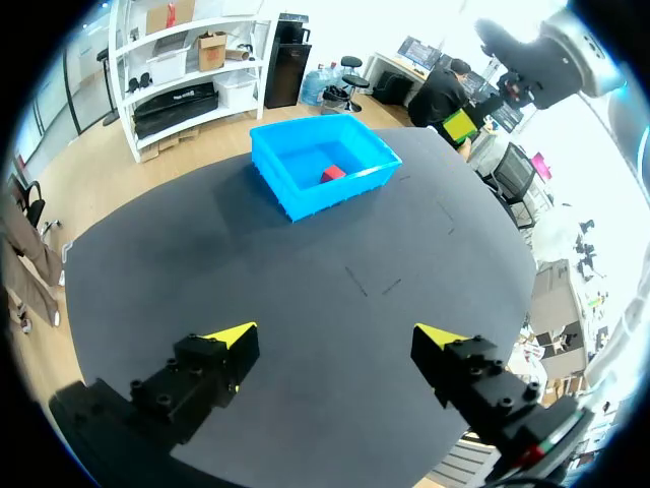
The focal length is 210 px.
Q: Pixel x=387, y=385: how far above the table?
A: 0.0 cm
